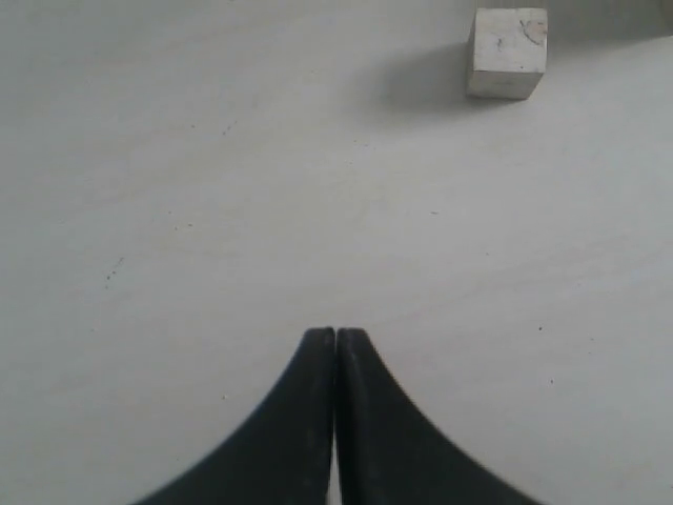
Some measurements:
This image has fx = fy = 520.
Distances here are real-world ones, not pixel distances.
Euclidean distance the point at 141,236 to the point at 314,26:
7.3 inches.
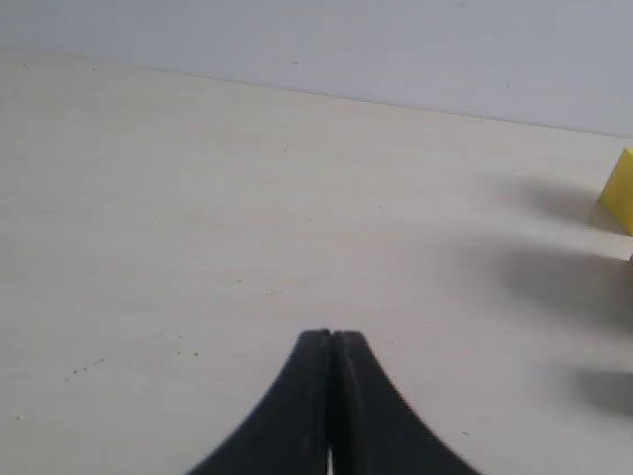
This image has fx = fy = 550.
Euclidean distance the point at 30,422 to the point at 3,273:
4.7 inches.
